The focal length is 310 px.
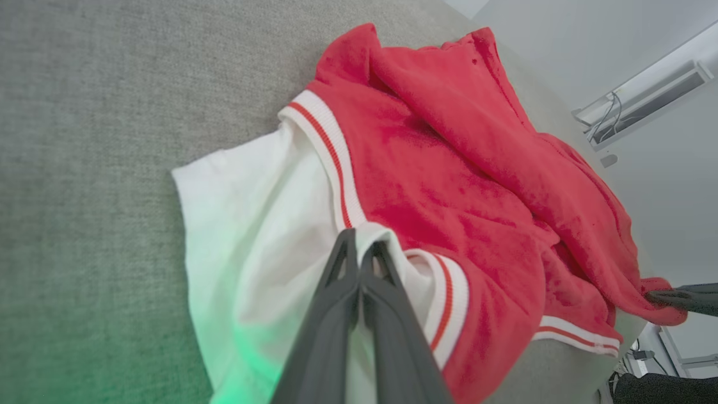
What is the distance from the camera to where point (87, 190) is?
0.095 metres

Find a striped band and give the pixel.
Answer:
(453, 296)

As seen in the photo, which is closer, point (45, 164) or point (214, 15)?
point (45, 164)

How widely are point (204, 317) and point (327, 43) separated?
0.544 feet

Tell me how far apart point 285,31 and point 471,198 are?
0.469 feet

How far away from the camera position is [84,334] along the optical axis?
0.082m

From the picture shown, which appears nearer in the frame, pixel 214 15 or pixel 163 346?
pixel 163 346

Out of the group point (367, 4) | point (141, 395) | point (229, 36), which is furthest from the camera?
point (367, 4)

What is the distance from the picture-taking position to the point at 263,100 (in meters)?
0.145

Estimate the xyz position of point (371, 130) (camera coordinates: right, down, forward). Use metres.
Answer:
(0.007, -0.037, 0.162)

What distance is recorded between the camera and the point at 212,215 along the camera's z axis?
0.340 feet

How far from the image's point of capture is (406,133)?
0.590ft

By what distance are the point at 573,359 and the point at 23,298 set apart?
0.917ft

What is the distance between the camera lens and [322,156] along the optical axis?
12.9 cm

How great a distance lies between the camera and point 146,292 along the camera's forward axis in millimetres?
93

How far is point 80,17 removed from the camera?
4.51 inches

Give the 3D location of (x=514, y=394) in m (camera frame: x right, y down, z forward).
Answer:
(0.086, 0.107, 0.167)

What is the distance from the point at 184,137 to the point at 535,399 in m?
0.225
